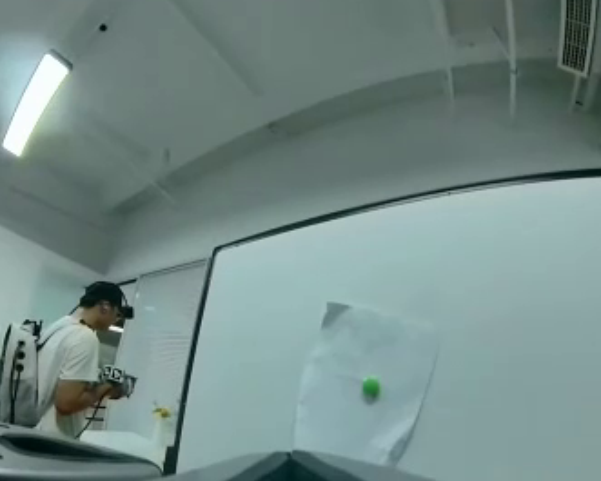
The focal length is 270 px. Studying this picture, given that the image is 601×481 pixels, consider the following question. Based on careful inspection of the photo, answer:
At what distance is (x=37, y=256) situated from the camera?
97.63 inches

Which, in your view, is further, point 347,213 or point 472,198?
point 347,213

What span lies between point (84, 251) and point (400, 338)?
12.589 ft

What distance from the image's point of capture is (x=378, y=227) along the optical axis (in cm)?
54.1

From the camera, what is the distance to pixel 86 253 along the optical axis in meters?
2.963

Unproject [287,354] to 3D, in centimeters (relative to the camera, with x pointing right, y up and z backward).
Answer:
(-2.4, -21.4, -48.4)

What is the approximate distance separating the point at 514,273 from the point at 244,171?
8.097 ft

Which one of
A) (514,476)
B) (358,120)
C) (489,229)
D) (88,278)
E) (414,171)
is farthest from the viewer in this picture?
(88,278)

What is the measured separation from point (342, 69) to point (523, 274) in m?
1.938

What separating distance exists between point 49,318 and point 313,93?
11.737 ft

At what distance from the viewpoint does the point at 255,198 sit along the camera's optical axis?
7.559ft

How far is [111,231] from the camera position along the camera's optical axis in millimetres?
3324

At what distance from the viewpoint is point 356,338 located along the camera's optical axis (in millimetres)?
438

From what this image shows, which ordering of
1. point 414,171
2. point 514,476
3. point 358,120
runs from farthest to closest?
point 358,120 → point 414,171 → point 514,476

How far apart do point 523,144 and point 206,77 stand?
217.9 cm

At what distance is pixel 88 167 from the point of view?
265.7 centimetres

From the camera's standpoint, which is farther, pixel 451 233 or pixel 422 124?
pixel 422 124

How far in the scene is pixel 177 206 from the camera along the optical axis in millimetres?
2902

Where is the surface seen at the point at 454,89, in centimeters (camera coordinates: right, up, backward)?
(111.4, 116.4, -188.4)

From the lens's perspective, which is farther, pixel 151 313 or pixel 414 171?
pixel 151 313

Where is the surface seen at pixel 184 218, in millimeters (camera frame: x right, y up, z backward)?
(-1163, 254, -2705)

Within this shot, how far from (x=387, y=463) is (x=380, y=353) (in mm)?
173

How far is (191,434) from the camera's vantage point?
1.586ft
